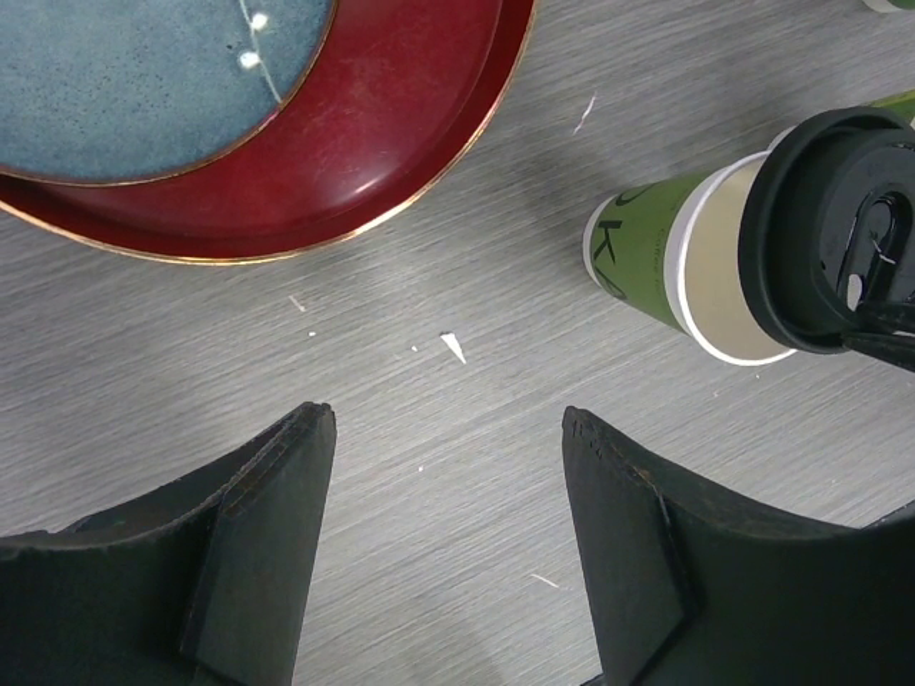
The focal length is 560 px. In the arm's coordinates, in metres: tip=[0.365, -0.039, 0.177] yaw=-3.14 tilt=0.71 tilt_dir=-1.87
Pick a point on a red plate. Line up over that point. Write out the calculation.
Red plate: pixel (402, 159)
Where the gripper would land: (374, 320)
Error right in the image ≈ 0.015 m
Error up in the image ≈ 0.083 m
Image right, in the arm's axes = (cos(yaw), sin(yaw)) = (cos(-3.14), sin(-3.14)) = (-1.000, -0.002)
Image up, in the arm's axes = (-sin(yaw), cos(yaw)) = (0.002, -1.000)
Move = error right × image right + error up × image up = 0.015 × (-1.000, -0.002) + 0.083 × (0.002, -1.000) = (-0.015, -0.083) m
New position = tip + move = (0.365, -0.039) + (-0.015, -0.083) = (0.350, -0.122) m
Length of the move = √((-0.015)² + (-0.083)²) = 0.084 m
Lined up before moving (within 0.02 m)? 0.084 ≥ 0.02, so no
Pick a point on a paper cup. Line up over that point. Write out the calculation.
Paper cup: pixel (651, 250)
Where the gripper would land: (374, 320)
Error right in the image ≈ 0.111 m
Error up in the image ≈ 0.039 m
Image right, in the arm's axes = (cos(yaw), sin(yaw)) = (cos(-3.14), sin(-3.14)) = (-1.000, -0.002)
Image up, in the arm's axes = (-sin(yaw), cos(yaw)) = (0.002, -1.000)
Move = error right × image right + error up × image up = 0.111 × (-1.000, -0.002) + 0.039 × (0.002, -1.000) = (-0.111, -0.039) m
New position = tip + move = (0.365, -0.039) + (-0.111, -0.039) = (0.254, -0.078) m
Length of the move = √((-0.111)² + (-0.039)²) = 0.118 m
Lined up before moving (within 0.02 m)? 0.118 ≥ 0.02, so no
